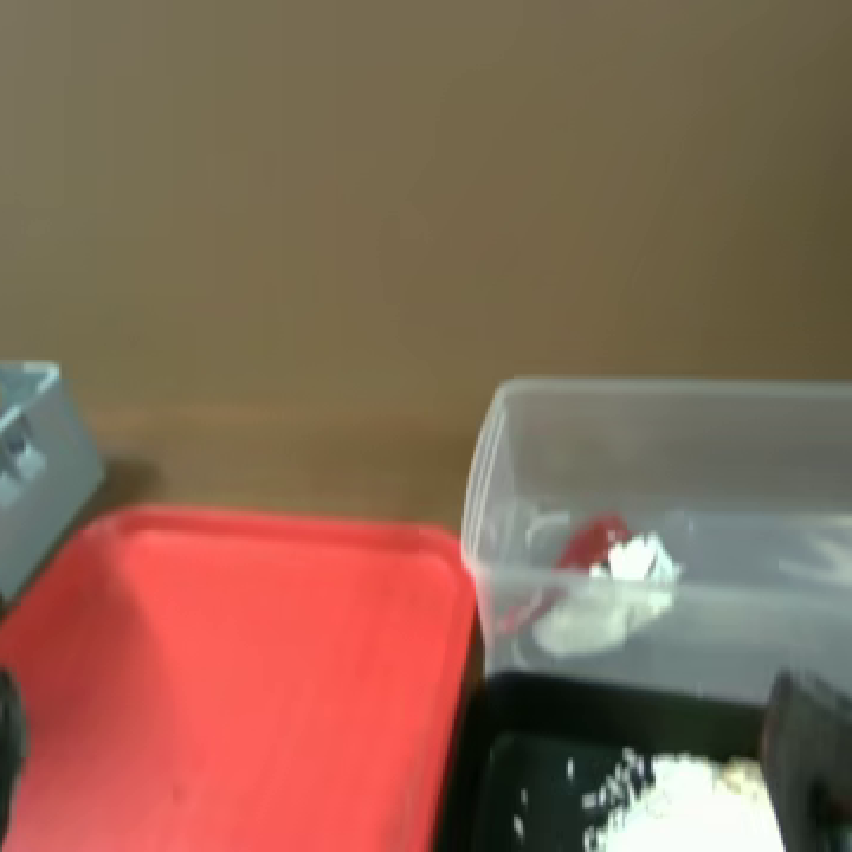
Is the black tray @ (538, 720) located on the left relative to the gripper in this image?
No.

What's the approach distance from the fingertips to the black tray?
Estimated 8.8 inches.

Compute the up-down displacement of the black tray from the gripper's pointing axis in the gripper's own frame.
Around 9.1 inches down, I think.

